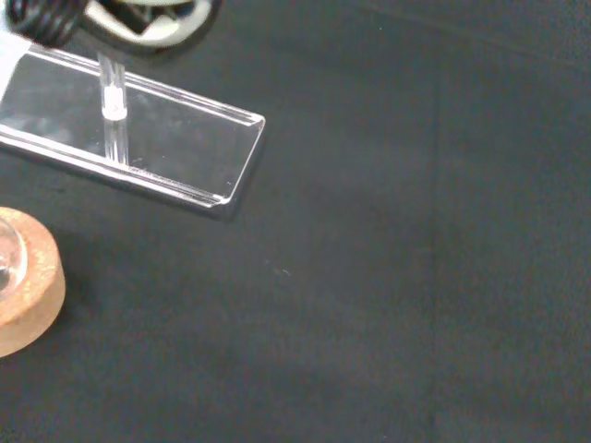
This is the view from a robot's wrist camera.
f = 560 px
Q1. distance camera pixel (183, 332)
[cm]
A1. Approx. 31.0 centimetres.

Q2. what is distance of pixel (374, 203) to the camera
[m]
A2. Approx. 0.403 metres.

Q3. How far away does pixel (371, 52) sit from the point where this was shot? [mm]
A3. Approx. 527 millimetres.

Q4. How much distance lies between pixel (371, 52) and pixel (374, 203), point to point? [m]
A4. Approx. 0.191 metres.

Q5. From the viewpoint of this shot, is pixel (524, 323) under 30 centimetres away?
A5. No.

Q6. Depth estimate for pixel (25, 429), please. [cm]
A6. Approx. 26.4 centimetres.

